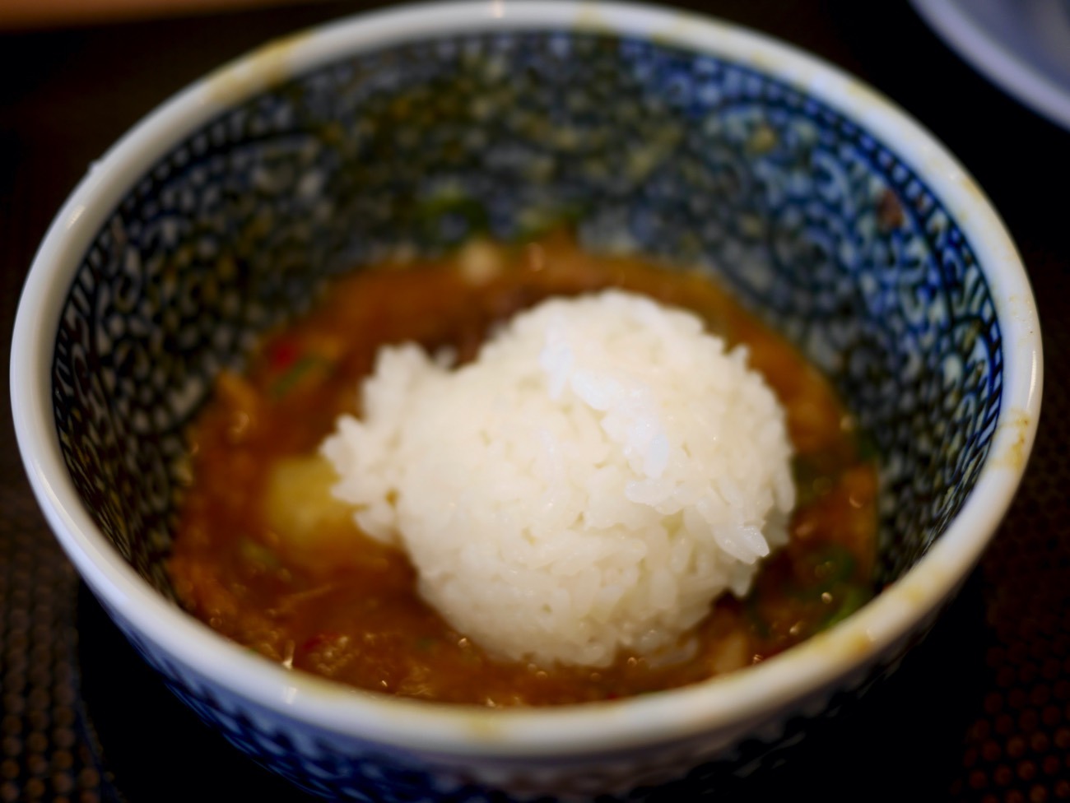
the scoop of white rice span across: 5.6 cm.
